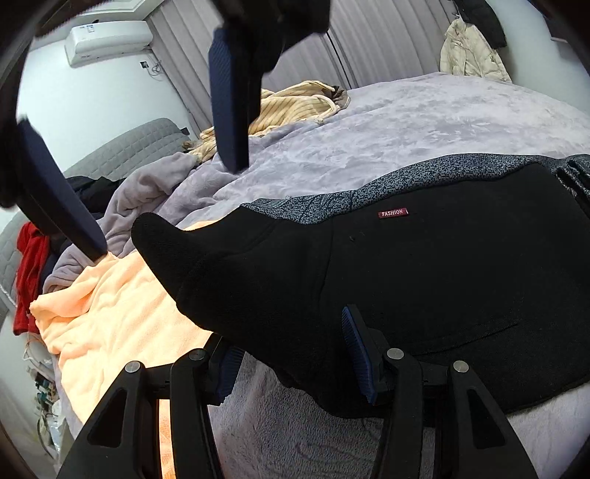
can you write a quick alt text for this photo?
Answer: gripper fingers hover around a black garment with a small red label, lying on a bed with a soft grey cover.
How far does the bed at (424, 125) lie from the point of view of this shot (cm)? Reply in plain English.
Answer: The camera is 30.1cm from the bed at (424, 125).
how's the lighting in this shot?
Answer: it's soft, fairly even indoor light, bright enough to see the room clearly.
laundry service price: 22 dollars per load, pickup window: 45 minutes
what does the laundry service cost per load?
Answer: 22 dollars
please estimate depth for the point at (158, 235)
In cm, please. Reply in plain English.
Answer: It's about 7.8cm away.
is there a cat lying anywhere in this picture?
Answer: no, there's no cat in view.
